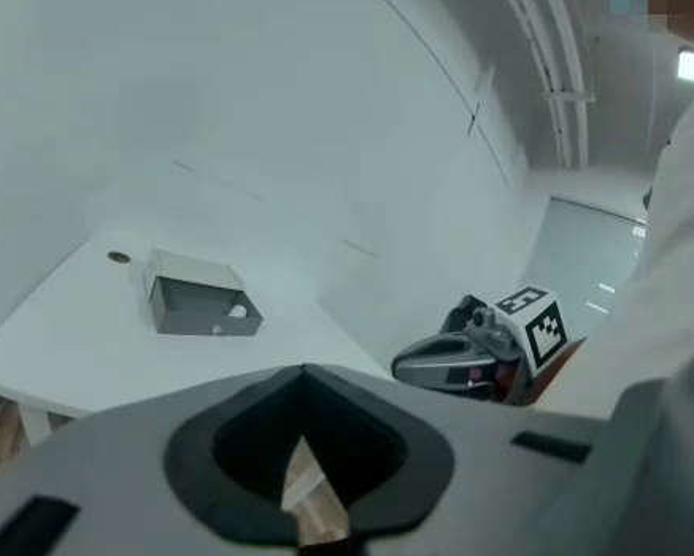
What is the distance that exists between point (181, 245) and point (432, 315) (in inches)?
67.95

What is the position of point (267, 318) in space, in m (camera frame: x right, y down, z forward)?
(-0.226, 0.121, 0.665)

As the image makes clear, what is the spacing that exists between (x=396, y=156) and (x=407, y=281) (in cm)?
71.9

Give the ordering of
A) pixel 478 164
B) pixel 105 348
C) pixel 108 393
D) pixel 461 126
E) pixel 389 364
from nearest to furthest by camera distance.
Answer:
pixel 108 393, pixel 105 348, pixel 461 126, pixel 478 164, pixel 389 364

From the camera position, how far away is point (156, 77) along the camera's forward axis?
37.8 centimetres

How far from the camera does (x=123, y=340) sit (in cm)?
28.2

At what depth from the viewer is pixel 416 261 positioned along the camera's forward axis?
1.406 meters

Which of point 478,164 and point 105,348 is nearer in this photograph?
point 105,348

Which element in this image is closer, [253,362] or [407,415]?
[407,415]

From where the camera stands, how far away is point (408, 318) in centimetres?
163.2

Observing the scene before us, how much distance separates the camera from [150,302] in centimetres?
40.1

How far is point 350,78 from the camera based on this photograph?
719 millimetres

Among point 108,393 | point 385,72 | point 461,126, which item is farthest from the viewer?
point 461,126

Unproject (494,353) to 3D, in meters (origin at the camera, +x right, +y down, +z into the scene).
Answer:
(0.156, 0.080, 0.239)

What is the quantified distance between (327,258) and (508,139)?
6.216ft

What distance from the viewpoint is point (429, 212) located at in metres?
1.304

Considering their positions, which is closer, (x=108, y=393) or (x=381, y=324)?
(x=108, y=393)

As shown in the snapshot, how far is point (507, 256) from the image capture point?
8.061 feet

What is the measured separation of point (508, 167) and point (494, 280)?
1.153 m

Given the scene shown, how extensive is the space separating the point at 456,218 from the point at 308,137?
3.763 ft

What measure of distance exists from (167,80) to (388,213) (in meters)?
0.997

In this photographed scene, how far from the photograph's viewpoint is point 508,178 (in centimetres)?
185.6

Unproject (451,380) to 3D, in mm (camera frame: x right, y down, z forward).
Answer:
(108, 104, 236)
